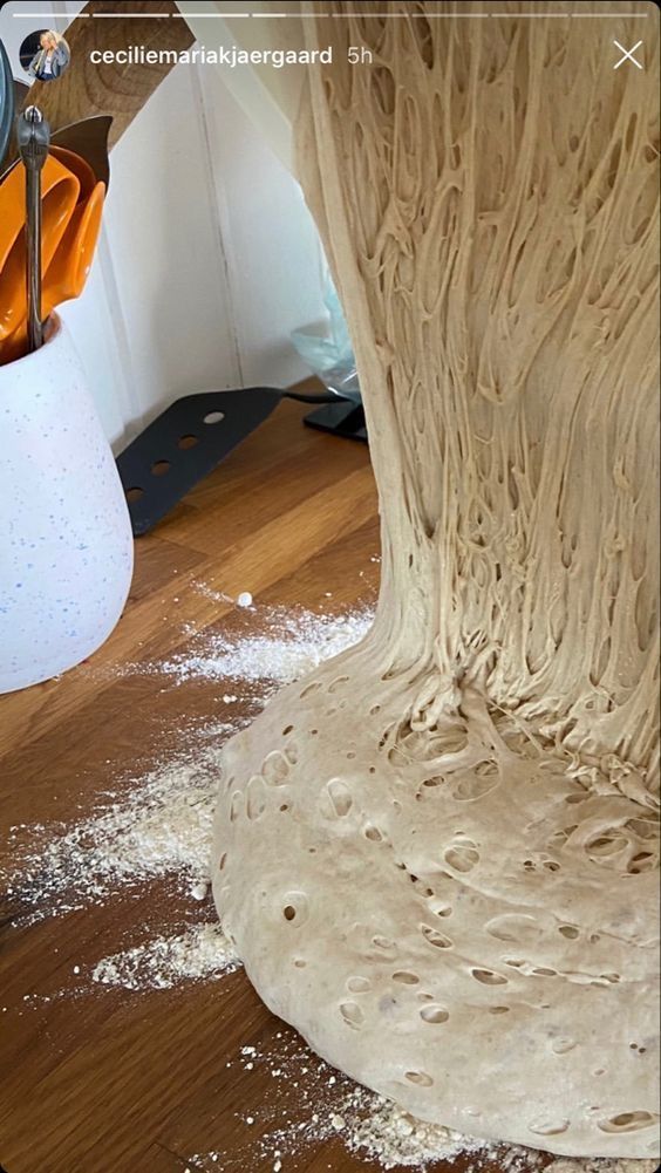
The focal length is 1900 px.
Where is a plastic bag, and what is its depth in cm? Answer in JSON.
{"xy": [331, 349], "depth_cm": 132.7}
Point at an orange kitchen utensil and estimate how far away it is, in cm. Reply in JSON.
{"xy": [74, 252], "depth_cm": 102.7}
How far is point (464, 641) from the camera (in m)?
0.92
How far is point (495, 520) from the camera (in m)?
0.89
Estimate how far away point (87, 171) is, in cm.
102.2
